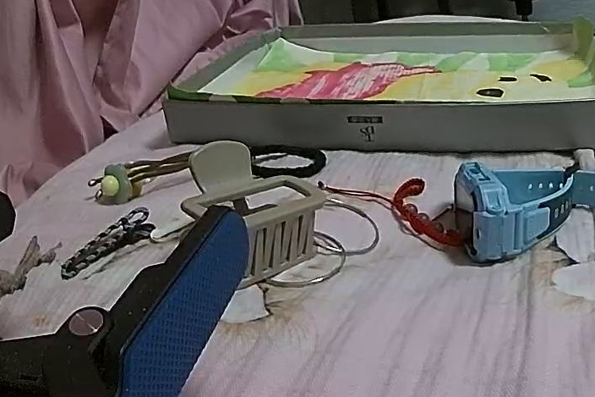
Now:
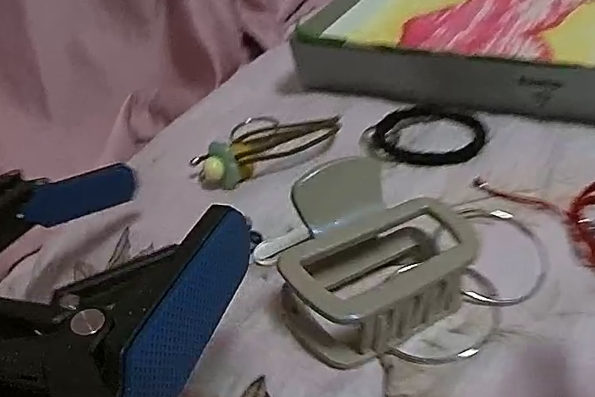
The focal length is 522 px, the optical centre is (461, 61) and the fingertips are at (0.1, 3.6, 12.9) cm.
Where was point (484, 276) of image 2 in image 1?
[331, 237]
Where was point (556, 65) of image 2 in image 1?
[379, 102]
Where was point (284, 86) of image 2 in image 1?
[154, 144]
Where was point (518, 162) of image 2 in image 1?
[351, 175]
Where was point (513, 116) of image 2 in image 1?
[344, 151]
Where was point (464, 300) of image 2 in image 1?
[317, 250]
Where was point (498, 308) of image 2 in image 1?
[344, 255]
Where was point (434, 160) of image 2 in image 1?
[286, 172]
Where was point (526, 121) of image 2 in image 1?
[355, 153]
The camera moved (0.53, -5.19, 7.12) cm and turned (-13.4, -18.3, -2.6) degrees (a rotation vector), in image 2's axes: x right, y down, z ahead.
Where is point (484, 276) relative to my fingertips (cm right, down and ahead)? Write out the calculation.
In image 1: (331, 237)
Lens distortion: noticeable, but triangulation still works here
Corrected for the turn = (331, 237) rotated by (13.4, 18.3, 2.6) degrees = (499, 103)
Shift in y = 103 - 276 = -173 px
Pixels from centre = 103 - 61 = 42 px
Depth = (focal length * move down - pixels from centre * move ahead) / shift = (522 * (-5.19) - 42 * 7.12) / (-173) = (-2709.18 - 299.04) / (-173) = -3008.22 / (-173) = 17.4 cm
Right of the camera: about 0.8 cm
Down from the camera: about 7.6 cm
From the fingertips = (right, down, depth) - fingertips = (0.8, 7.6, 17.4) - (0.1, 3.6, 12.9) = (0.7, 4.0, 4.5) cm
Would the fingertips close on that exact spot? no
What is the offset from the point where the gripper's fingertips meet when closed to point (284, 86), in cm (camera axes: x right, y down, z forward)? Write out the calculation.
In image 1: (154, 144)
Lens distortion: too large to triangulate
Depth: about 34.9 cm
Right of the camera: about -12.4 cm
Down from the camera: about 1.7 cm
From the fingertips = (right, down, depth) - fingertips = (-12.4, 1.7, 34.9) - (0.1, 3.6, 12.9) = (-12.5, -1.9, 22.0) cm
Would the fingertips close on that exact spot? no
